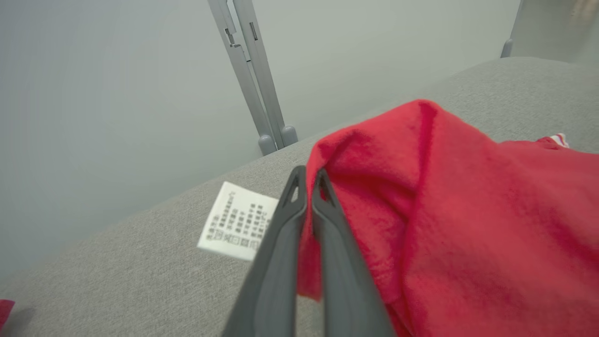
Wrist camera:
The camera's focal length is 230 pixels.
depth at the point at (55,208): 0.497 metres
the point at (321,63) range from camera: 0.563 metres
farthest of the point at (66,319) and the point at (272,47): The point at (272,47)
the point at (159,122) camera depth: 0.492 metres
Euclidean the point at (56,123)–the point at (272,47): 0.456 metres
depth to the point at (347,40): 0.555 metres
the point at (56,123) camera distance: 0.418 metres
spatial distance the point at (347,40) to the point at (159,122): 0.479 metres
